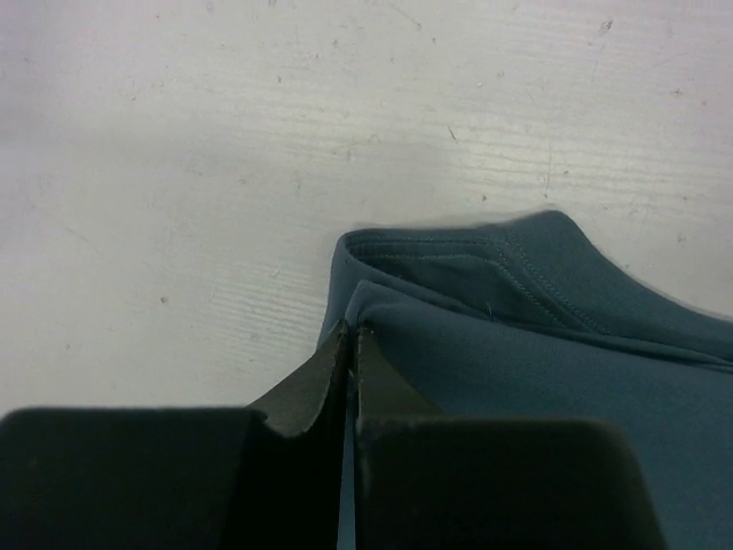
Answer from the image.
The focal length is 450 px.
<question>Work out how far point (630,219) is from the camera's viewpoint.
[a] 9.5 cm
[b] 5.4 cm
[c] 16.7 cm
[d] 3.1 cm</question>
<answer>[c]</answer>
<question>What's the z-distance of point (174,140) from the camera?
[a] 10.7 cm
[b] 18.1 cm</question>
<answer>[b]</answer>
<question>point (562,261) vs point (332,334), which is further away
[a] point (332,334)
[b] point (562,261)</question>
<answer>[b]</answer>
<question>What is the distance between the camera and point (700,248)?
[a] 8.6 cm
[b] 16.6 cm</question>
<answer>[b]</answer>
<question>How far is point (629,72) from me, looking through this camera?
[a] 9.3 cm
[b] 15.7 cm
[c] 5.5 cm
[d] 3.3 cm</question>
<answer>[b]</answer>
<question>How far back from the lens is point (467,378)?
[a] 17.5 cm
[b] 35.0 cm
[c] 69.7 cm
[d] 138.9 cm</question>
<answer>[a]</answer>
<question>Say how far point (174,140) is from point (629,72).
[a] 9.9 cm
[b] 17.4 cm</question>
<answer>[b]</answer>
